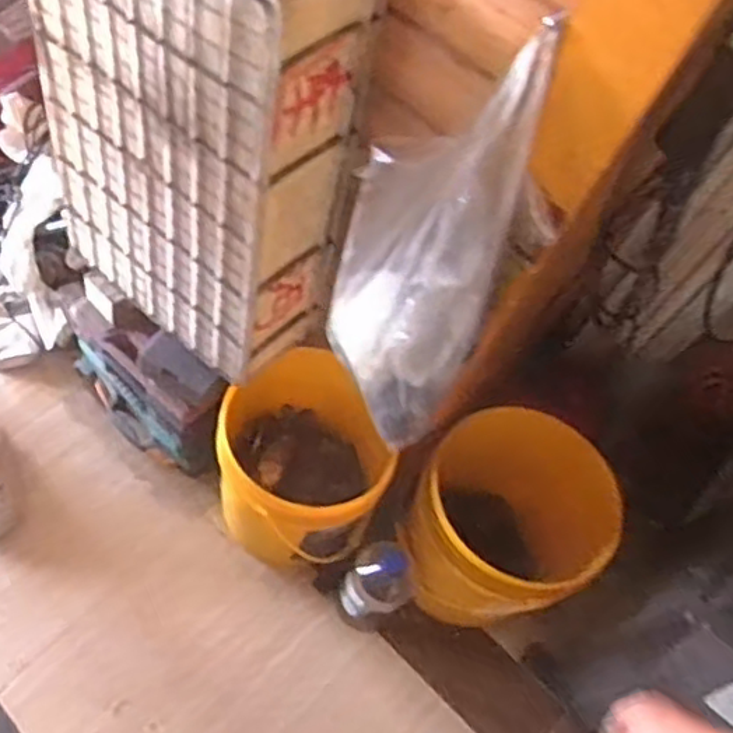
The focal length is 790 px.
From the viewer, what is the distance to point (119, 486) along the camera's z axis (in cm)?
143.7

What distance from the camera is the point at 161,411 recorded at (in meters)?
1.292

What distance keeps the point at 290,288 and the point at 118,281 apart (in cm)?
32.3

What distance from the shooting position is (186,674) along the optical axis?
1.314 metres

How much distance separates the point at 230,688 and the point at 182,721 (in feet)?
0.302

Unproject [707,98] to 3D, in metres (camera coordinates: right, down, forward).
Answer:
(0.320, -0.264, 0.828)

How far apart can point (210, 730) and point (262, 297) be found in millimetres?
728

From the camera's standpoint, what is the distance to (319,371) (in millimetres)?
1393

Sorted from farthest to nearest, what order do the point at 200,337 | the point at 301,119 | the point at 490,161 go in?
the point at 200,337 → the point at 301,119 → the point at 490,161

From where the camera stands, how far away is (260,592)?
1410mm

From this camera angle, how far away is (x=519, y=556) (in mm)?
1570

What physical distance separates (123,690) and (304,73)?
1.024 metres

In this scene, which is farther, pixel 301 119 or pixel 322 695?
pixel 322 695

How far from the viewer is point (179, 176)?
3.164ft

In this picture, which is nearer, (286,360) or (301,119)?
(301,119)

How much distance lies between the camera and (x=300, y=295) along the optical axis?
1158mm

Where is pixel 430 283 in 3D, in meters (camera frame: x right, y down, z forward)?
(0.054, -0.085, 0.808)

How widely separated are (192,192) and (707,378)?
1071 mm

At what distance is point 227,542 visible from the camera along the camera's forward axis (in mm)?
1437

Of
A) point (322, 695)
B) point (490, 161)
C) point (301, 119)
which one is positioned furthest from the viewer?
point (322, 695)

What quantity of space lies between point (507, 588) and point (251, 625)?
1.486 ft

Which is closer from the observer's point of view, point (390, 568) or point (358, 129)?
point (358, 129)

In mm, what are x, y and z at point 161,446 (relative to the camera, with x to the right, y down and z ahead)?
(-393, 148, 1424)
